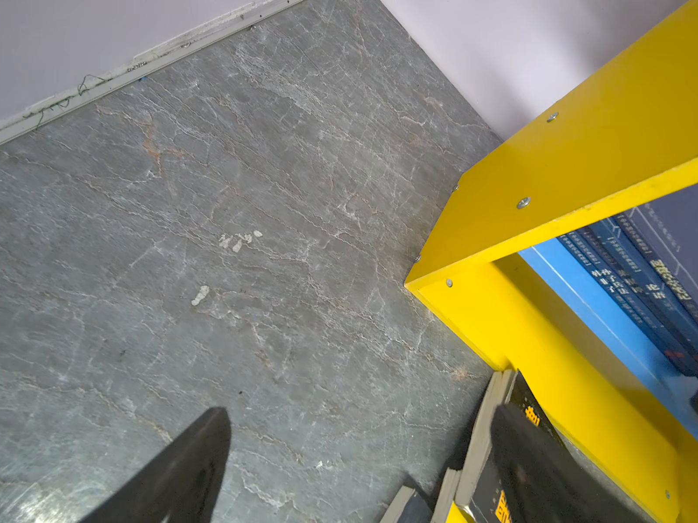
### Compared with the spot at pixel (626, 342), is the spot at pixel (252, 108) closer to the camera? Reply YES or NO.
NO

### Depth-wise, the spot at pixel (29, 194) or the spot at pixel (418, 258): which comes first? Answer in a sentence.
The spot at pixel (29, 194) is nearer.

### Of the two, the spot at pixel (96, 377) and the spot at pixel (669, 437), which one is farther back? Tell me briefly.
Probably the spot at pixel (669, 437).

